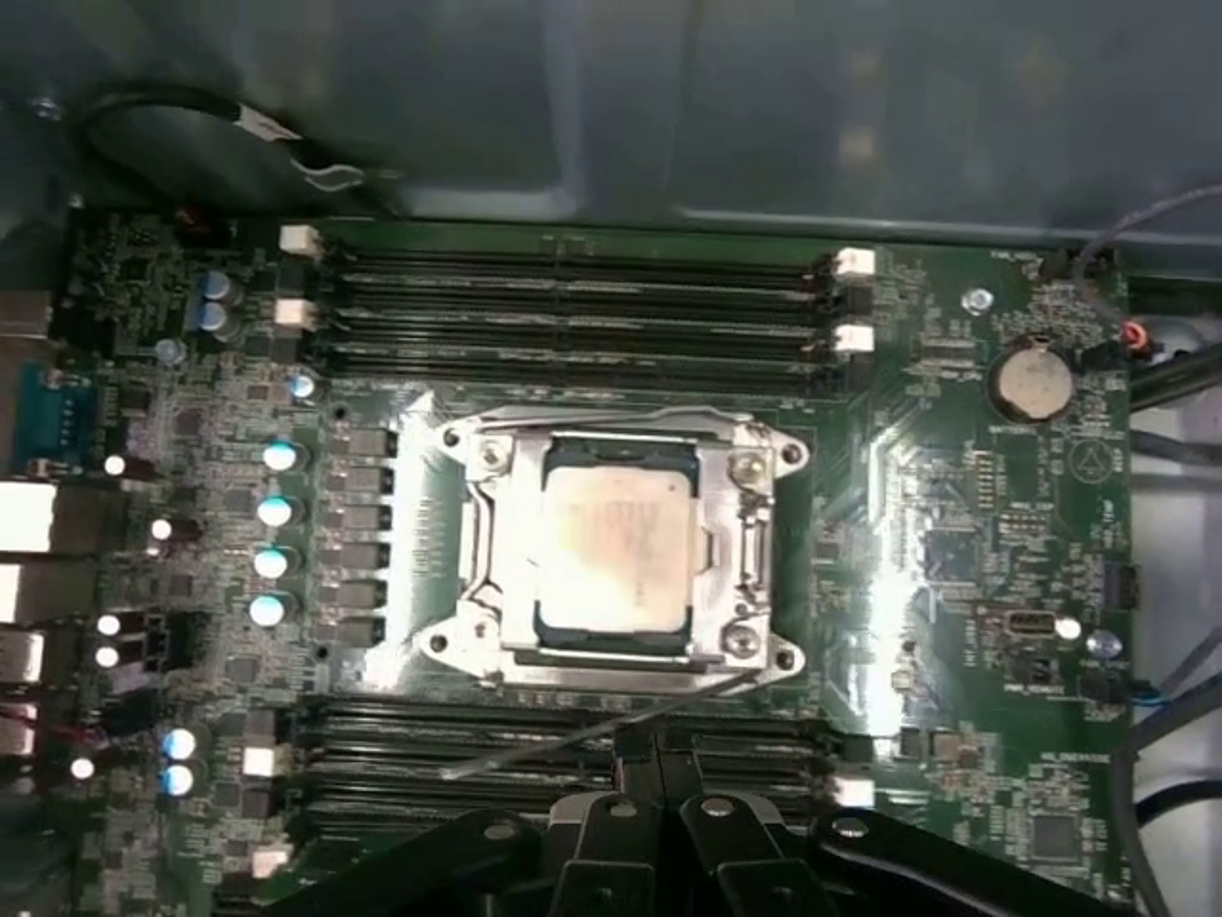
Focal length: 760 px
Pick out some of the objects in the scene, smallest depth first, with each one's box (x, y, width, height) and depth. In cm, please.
black cable: [1109, 672, 113, 245], 17.1 cm
black cable: [67, 82, 328, 134], 19.3 cm
black cable: [1071, 183, 151, 146], 19.6 cm
silver CPU processor: [416, 407, 394, 286], 20.0 cm
silver capacitor: [199, 300, 43, 42], 20.5 cm
silver capacitor: [200, 269, 44, 37], 20.6 cm
green motherboard: [21, 214, 1115, 703], 20.7 cm
black memory slot: [330, 346, 512, 51], 20.9 cm
black memory slot: [334, 287, 506, 44], 21.0 cm
black memory slot: [336, 250, 475, 40], 21.1 cm
black memory slot: [332, 315, 493, 48], 21.1 cm
black cable: [1130, 342, 92, 65], 22.1 cm
black cable: [1130, 430, 92, 36], 22.2 cm
black cable: [1130, 367, 92, 46], 22.2 cm

